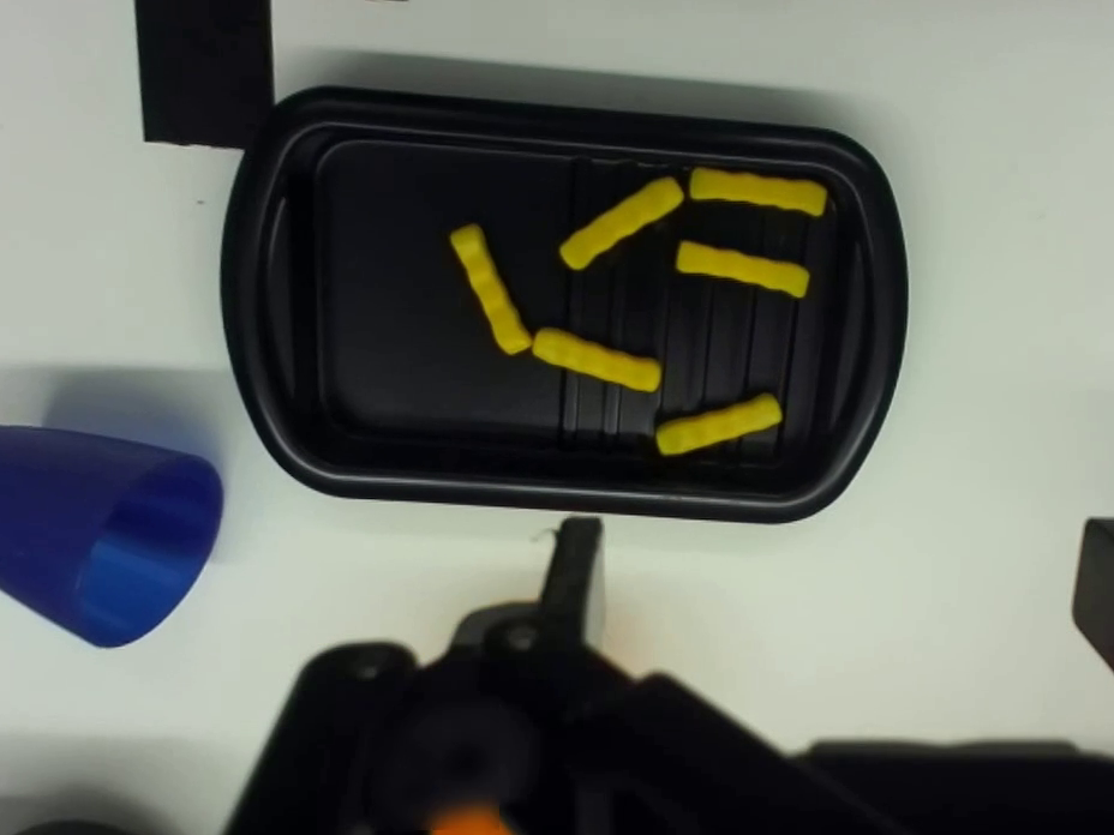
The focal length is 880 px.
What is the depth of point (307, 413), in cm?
36.0
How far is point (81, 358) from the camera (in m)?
0.364
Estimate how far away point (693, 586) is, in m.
0.398
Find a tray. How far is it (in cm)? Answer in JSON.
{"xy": [411, 301], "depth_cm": 36.2}
